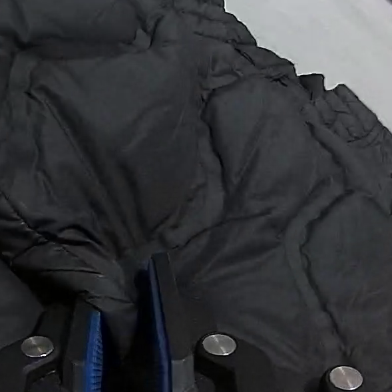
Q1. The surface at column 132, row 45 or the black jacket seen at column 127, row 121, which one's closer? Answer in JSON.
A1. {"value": "black jacket seen at column 127, row 121"}

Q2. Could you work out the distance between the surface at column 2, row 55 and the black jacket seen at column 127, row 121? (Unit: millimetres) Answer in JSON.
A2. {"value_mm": 45}

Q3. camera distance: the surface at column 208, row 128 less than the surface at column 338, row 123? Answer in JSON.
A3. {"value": true}

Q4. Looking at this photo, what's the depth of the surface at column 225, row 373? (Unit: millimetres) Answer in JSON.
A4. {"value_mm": 73}

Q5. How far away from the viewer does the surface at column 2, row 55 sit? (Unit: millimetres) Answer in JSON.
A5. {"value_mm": 112}

